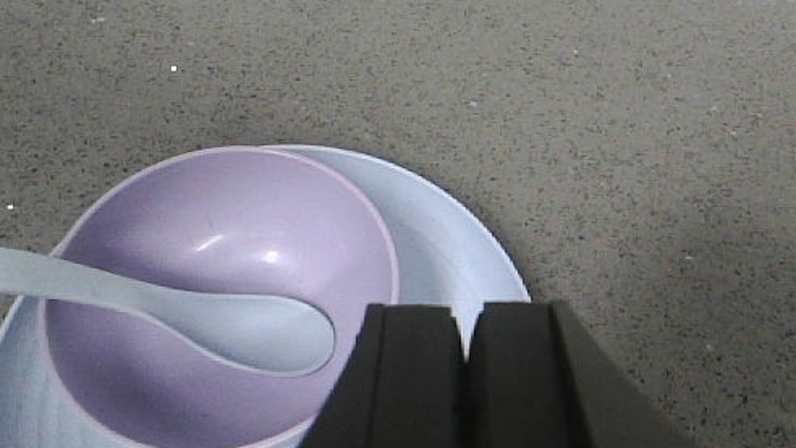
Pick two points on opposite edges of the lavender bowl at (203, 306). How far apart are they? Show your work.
Physical size: about 12.9 cm
Opposite edges: (115, 433), (306, 159)
Size in pixels = sqrt((306 - 115)^2 + (433 - 159)^2) = 334 px
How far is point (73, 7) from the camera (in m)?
0.47
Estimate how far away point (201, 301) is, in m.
0.34
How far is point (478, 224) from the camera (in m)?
0.38
